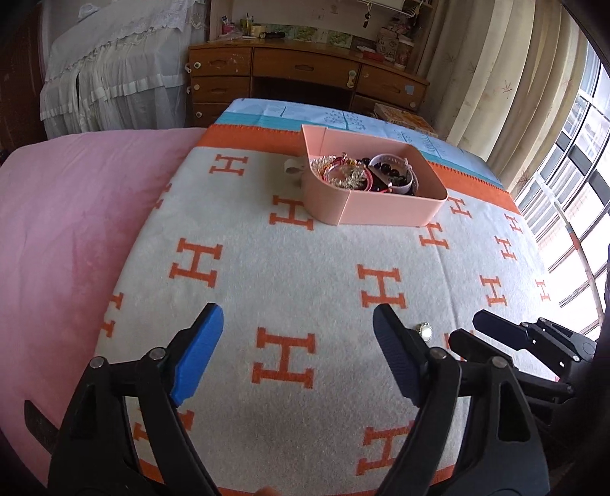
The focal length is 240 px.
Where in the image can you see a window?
(564, 160)

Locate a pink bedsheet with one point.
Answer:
(69, 214)

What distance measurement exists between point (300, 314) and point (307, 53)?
108.8 centimetres

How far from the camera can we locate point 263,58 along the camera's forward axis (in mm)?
839

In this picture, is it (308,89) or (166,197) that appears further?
(308,89)

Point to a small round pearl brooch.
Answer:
[424,330]

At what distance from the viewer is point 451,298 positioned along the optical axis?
0.686 ft

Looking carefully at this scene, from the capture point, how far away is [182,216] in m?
0.230

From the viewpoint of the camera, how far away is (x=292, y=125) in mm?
380

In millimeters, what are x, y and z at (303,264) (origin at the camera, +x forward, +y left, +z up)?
(216, -4, -23)

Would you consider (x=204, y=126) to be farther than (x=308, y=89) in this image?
Yes

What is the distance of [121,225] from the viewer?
363 millimetres

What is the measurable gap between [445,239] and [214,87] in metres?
1.219

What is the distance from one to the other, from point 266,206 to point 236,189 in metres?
0.045

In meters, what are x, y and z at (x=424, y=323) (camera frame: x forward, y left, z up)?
(0.187, -0.117, -0.079)

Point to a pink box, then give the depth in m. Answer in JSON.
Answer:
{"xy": [385, 214], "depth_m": 0.242}

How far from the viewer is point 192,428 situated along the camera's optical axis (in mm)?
117

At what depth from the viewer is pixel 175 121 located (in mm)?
1089

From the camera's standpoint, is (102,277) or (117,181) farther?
(117,181)

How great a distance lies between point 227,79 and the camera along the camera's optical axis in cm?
92.6

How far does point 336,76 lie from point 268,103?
68.0 centimetres
